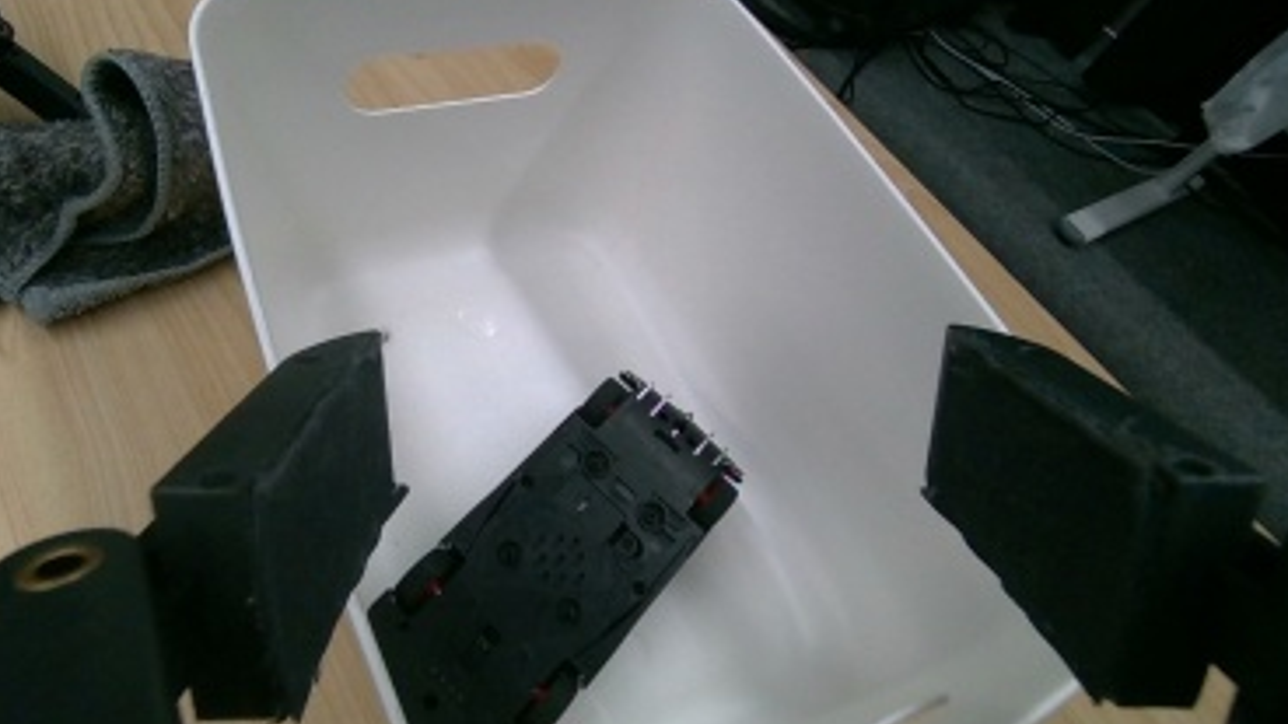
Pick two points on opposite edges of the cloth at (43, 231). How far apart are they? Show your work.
Actual size ~ 7.5 cm
Opposite edges: (6, 125), (73, 313)
Size in pixels = sqrt((73 - 6)**2 + (313 - 125)**2) = 200 px
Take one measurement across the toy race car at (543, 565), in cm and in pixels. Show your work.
Actual size ~ 6.4 cm
Opposite edges: (481, 503), (619, 641)
Size in pixels = sqrt((619 - 481)**2 + (641 - 503)**2) = 195 px
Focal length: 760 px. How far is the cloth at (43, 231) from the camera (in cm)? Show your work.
Depth = focal length * actual size / size in pixels = 760 * 7.5 / 200 = 28.5 cm
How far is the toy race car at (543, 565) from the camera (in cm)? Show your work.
Depth = focal length * actual size / size in pixels = 760 * 6.4 / 195 = 24.9 cm
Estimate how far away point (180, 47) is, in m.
0.398
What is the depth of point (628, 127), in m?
0.334
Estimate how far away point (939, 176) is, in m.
1.652
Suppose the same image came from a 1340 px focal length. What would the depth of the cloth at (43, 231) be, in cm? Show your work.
Depth = focal length * actual size / size in pixels = 1340 * 7.5 / 200 = 50.2 cm
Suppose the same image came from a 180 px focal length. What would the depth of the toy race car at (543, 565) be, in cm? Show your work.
Depth = focal length * actual size / size in pixels = 180 * 6.4 / 195 = 5.9 cm
